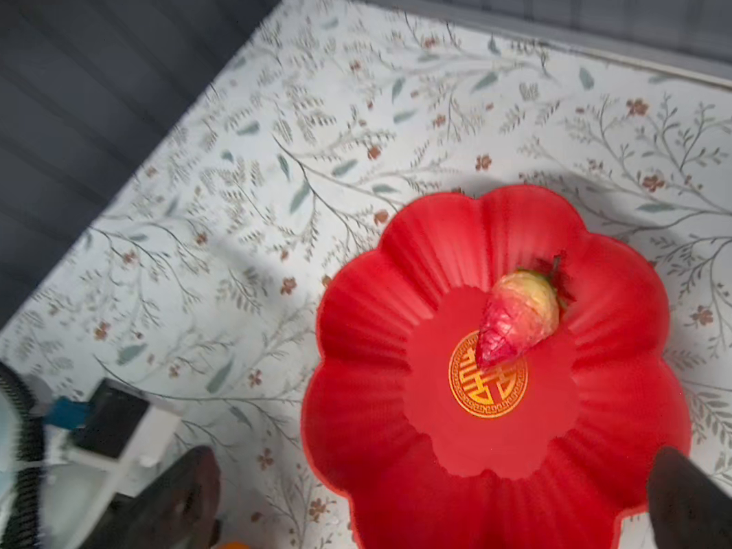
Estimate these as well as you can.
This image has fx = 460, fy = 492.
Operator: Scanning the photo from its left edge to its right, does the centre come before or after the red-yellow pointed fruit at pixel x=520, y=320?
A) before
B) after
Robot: A)
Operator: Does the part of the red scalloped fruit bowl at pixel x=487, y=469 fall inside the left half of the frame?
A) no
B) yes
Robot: A)
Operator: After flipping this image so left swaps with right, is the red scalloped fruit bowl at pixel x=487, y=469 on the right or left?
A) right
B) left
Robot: B)
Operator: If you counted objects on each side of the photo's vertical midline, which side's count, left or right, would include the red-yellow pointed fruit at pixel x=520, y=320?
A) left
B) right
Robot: B)
